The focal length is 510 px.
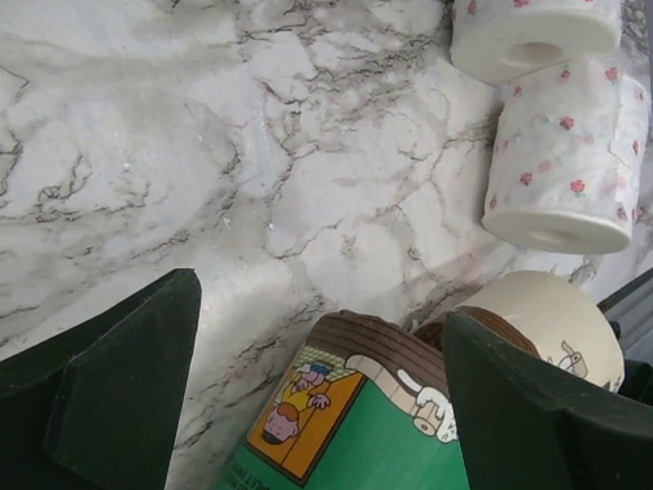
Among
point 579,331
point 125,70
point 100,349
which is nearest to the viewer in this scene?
point 100,349

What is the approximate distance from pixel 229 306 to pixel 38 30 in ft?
0.51

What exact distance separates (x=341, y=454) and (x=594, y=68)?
1.018ft

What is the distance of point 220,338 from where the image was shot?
273mm

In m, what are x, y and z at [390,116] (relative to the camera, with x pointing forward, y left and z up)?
(0.352, -0.044, 0.089)

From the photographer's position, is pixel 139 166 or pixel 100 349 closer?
pixel 100 349

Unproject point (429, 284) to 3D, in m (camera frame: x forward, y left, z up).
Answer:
(0.377, -0.077, -0.030)

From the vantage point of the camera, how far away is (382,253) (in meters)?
0.35

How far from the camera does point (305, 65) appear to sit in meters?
0.31

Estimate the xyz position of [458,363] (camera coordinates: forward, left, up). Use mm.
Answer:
(134, -35, -32)

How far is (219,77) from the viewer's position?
273mm

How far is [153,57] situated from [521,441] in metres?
0.24

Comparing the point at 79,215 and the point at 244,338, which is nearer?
the point at 79,215

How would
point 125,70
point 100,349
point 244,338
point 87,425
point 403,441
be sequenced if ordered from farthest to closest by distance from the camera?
point 244,338
point 125,70
point 403,441
point 100,349
point 87,425

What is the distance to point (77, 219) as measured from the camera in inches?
9.05

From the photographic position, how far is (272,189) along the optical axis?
11.53 inches

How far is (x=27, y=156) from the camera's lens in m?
0.22

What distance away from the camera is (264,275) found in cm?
29.0

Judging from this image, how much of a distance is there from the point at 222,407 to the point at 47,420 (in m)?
0.22

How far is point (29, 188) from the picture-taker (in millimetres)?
218

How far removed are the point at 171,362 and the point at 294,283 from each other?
184 mm

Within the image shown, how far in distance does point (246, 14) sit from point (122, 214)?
0.13 metres
